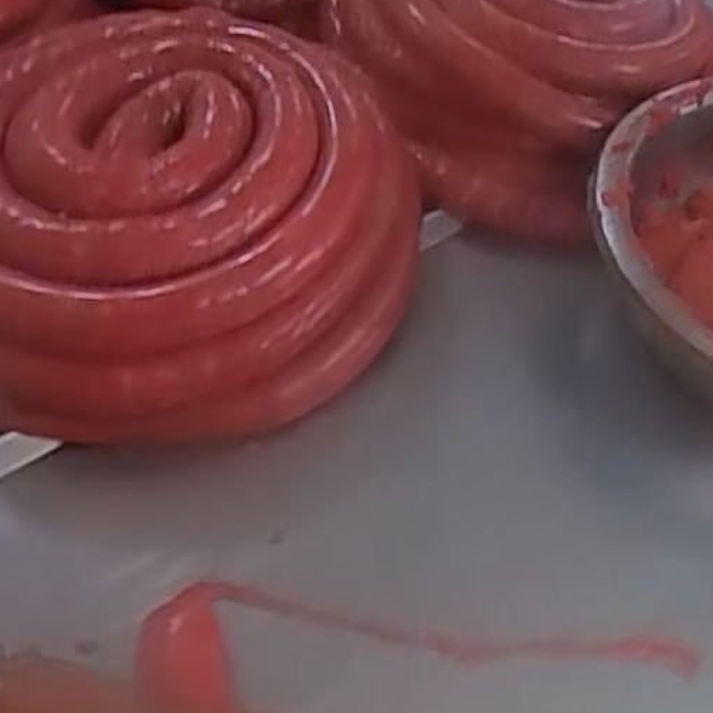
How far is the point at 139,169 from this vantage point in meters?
0.593

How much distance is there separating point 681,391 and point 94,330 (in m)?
0.369

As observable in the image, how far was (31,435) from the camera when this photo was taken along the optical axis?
0.608m

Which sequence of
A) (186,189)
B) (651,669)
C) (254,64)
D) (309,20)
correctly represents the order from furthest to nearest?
(309,20) > (254,64) > (186,189) > (651,669)

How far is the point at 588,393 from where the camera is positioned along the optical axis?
65.7cm

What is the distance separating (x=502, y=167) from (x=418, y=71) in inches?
4.35

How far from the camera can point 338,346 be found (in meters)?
0.631

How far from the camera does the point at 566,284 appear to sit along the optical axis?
688 millimetres

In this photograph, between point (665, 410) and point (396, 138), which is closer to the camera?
point (665, 410)

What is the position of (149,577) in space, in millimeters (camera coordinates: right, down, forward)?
(-111, 119, 561)

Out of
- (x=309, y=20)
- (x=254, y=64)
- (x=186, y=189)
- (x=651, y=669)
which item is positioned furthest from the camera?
(x=309, y=20)

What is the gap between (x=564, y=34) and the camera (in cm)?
74.4

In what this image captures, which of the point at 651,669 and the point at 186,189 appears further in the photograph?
the point at 186,189

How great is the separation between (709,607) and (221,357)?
320 mm

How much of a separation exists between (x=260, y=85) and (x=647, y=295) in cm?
28.9

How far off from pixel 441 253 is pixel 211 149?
194mm

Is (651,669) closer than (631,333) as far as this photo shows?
Yes

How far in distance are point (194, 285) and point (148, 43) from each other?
211 millimetres

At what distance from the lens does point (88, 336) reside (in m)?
0.569

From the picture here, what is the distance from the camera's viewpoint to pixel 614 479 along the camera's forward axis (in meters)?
0.626

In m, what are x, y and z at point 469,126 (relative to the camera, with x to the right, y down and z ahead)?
(0.086, -0.176, 0.744)

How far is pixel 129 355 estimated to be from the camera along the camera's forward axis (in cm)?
57.4

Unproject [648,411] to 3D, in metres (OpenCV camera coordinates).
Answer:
(0.193, 0.037, 0.645)
